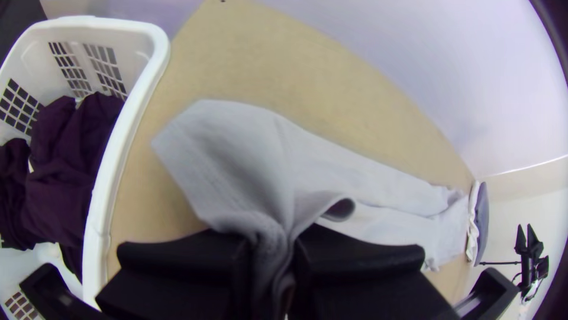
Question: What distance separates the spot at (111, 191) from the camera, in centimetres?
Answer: Depth: 13.6 centimetres.

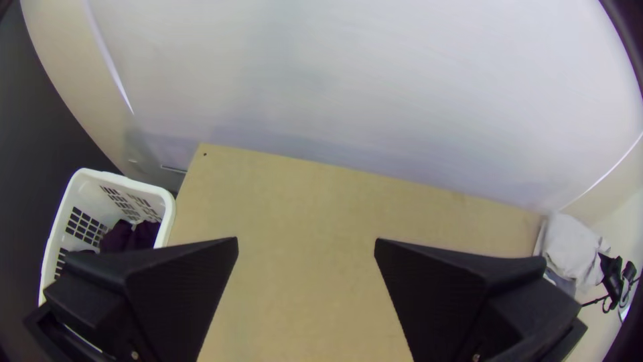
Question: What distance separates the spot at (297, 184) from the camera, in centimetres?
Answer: Depth: 43.5 centimetres.

